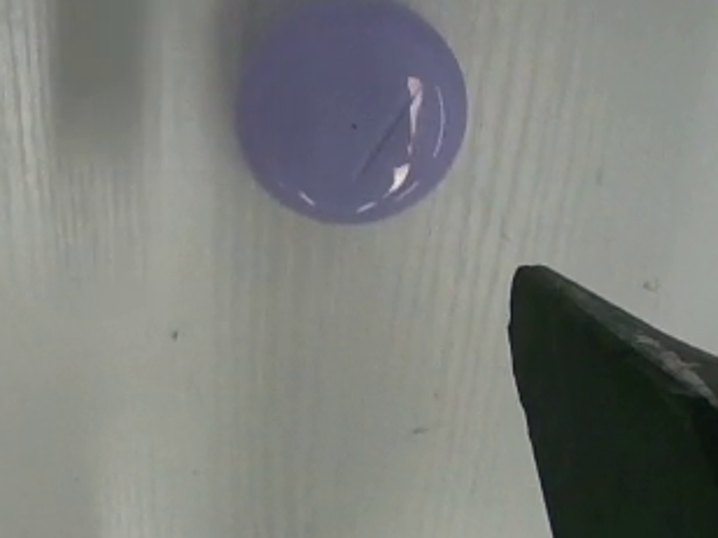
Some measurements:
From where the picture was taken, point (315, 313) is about 23 cm away.
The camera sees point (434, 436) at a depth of 25 cm.
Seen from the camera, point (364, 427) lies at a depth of 24 cm.
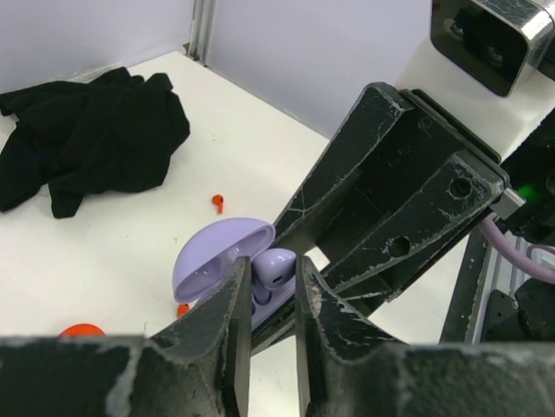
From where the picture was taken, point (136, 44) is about 75 cm away.
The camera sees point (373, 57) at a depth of 72 cm.
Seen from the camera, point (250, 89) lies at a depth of 90 cm.
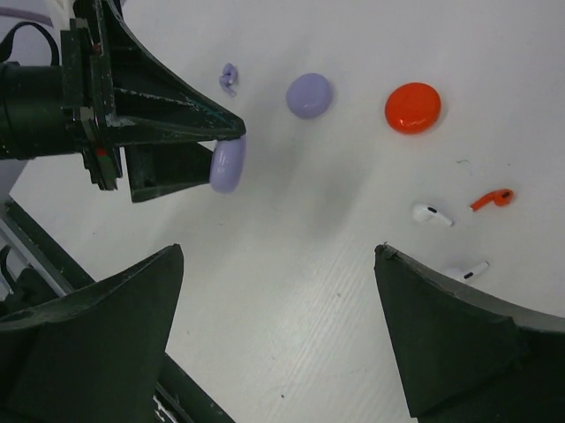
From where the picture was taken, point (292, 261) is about 34 cm away.
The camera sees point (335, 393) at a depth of 29 cm.
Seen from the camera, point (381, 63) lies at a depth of 35 cm.
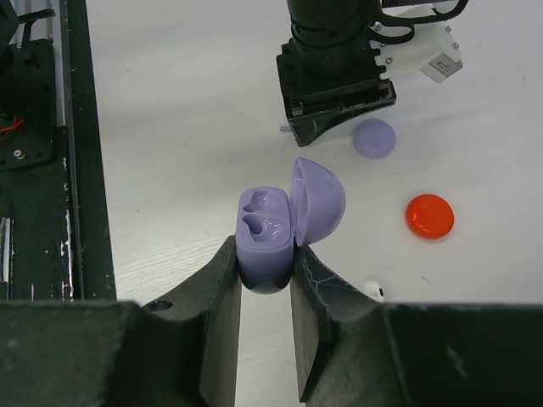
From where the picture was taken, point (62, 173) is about 38 cm away.
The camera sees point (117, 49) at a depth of 46 cm.
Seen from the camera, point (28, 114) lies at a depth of 40 cm.
